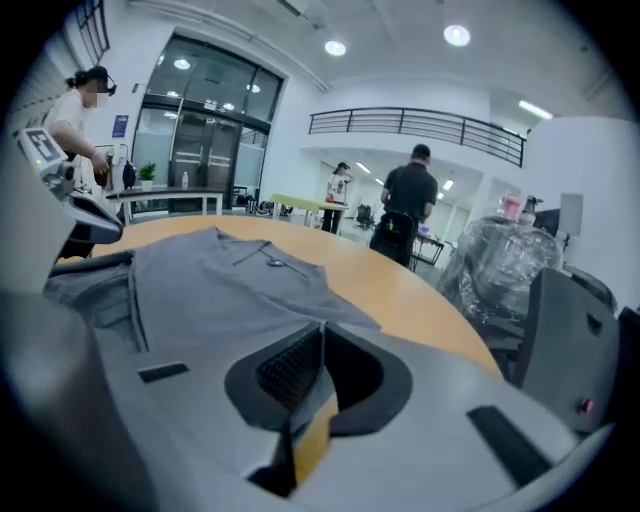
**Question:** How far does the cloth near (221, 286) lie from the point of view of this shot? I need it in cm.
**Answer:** Approximately 20.8 centimeters.

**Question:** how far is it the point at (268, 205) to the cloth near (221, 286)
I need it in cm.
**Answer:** Just about 462.5 centimeters.

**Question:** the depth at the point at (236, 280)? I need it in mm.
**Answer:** I'd say 232 millimeters.

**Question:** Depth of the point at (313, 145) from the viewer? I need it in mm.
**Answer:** That's 4418 millimeters.

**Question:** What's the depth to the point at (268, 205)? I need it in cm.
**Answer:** Roughly 435.4 centimeters from the viewpoint.

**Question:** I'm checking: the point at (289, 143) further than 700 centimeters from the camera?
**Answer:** no

